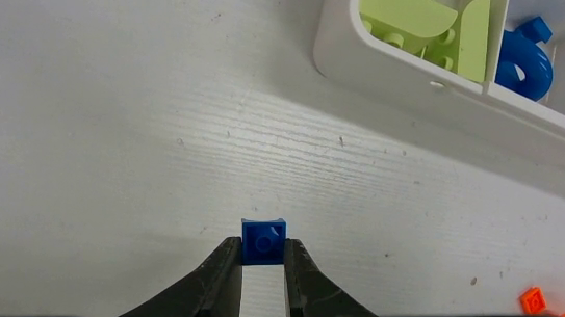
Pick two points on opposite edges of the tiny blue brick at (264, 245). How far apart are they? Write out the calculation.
Actual size ≈ 1.6 cm
Opposite edges: (264, 221), (264, 264)
Apparent size = 264 - 221 = 43 px
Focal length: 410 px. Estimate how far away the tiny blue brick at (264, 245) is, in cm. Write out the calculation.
Depth = focal length × actual size / apparent size = 410 × 1.6 / 43 = 15.3 cm
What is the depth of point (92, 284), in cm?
18.7
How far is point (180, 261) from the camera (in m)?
0.20
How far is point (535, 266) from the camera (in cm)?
28.6
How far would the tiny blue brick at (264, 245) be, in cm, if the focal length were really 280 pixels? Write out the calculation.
Depth = focal length × actual size / apparent size = 280 × 1.6 / 43 = 10.4 cm
